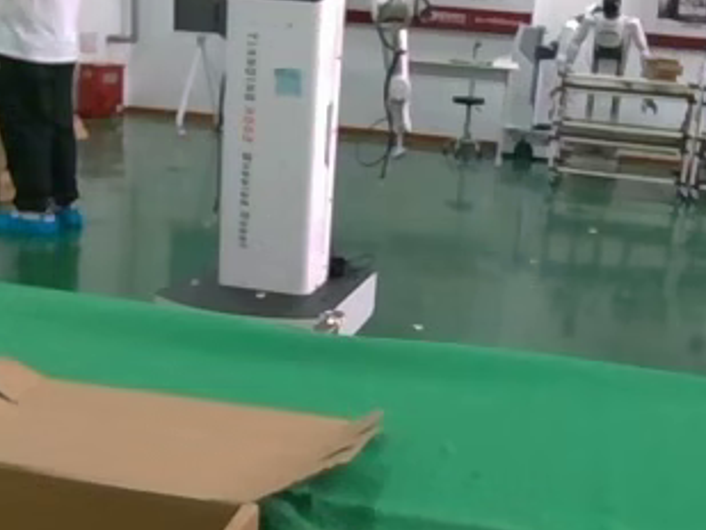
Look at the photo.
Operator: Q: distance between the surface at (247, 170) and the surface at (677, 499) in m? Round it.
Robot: 2.2 m.
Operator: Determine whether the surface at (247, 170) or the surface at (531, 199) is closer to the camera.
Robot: The surface at (247, 170).
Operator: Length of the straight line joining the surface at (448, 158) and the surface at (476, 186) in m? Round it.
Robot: 0.8 m.
